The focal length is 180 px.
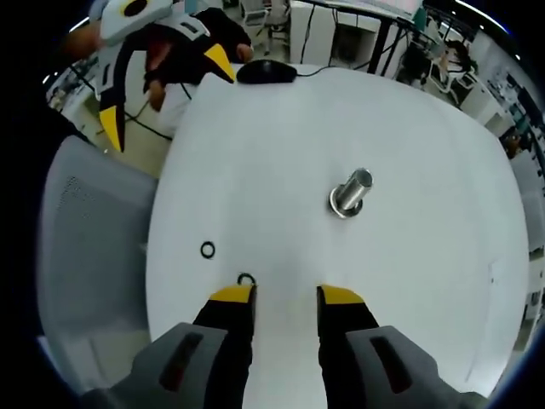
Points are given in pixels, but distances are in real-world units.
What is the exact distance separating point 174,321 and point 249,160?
21.5 cm

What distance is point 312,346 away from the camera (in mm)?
143

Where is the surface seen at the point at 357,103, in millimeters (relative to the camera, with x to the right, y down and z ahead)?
(133, -179, 249)

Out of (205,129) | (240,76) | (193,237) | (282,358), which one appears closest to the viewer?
(282,358)

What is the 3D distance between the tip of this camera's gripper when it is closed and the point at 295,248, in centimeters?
5.8

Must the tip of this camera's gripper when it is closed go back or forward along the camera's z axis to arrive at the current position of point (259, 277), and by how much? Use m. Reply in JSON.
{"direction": "forward", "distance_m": 0.044}

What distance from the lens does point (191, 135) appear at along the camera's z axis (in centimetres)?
23.5

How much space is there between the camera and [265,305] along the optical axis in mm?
160

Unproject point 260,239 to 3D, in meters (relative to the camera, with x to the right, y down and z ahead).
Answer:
(-0.019, 0.031, 0.182)

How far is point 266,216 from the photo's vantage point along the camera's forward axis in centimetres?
19.0

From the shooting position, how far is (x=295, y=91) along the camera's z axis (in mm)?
259

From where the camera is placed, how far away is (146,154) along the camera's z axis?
112.9 centimetres

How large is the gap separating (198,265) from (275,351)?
4.82 inches

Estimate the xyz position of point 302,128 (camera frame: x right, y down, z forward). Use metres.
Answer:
(0.032, -0.110, 0.229)

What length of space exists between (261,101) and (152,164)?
1.25 metres

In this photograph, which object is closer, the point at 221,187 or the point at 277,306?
the point at 277,306

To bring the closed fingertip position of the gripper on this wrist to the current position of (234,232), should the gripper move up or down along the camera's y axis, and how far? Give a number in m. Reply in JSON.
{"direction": "up", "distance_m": 0.037}

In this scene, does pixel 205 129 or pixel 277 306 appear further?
pixel 205 129

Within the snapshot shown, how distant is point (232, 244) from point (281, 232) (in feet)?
0.17

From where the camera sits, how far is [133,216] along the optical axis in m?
0.19

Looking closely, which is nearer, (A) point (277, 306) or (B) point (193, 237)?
(A) point (277, 306)

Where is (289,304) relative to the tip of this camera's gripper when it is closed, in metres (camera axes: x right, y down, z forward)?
(0.006, 0.032, 0.034)

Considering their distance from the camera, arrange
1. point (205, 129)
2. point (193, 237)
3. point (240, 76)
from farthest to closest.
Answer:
point (240, 76)
point (205, 129)
point (193, 237)

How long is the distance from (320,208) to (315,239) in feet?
0.11

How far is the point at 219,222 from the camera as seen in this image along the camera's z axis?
0.19 metres

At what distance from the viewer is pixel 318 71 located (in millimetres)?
280

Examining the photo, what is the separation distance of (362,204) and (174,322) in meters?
0.25
